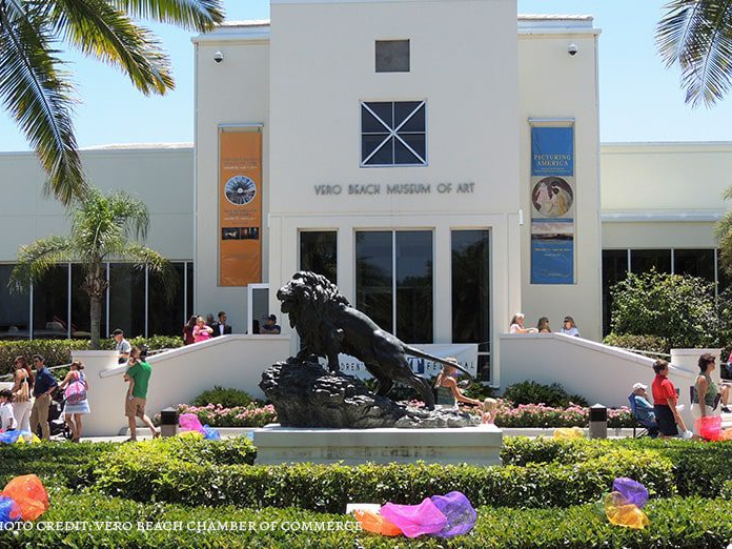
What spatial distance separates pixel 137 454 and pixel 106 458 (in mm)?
344

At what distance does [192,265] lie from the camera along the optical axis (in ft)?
99.8

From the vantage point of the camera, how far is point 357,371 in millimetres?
21687

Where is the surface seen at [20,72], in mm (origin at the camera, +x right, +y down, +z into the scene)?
(-4808, -2818, 13511)

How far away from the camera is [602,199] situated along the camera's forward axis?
100 feet

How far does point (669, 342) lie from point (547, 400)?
5659mm

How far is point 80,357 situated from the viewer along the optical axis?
19.2 metres

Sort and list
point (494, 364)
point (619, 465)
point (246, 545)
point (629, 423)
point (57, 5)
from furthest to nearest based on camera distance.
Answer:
1. point (494, 364)
2. point (629, 423)
3. point (57, 5)
4. point (619, 465)
5. point (246, 545)

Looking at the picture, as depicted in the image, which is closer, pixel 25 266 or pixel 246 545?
pixel 246 545

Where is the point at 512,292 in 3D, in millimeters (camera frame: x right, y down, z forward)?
(3523, 442, 23446)

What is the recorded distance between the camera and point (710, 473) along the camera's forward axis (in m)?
10.4

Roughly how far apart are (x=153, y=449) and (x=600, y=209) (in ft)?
62.1

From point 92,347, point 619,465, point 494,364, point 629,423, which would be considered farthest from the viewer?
point 92,347

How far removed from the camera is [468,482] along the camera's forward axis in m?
9.73

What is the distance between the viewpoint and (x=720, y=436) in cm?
1380

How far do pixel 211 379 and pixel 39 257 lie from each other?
889 centimetres

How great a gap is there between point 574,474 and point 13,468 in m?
5.96

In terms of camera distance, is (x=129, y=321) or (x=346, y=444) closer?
(x=346, y=444)

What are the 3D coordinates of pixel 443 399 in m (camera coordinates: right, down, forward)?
(1.28, 2.06, 16.14)

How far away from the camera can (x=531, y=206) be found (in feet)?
89.4

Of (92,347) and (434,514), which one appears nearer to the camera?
(434,514)

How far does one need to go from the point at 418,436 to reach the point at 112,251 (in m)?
17.7

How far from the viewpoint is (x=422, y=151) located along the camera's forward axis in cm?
2363
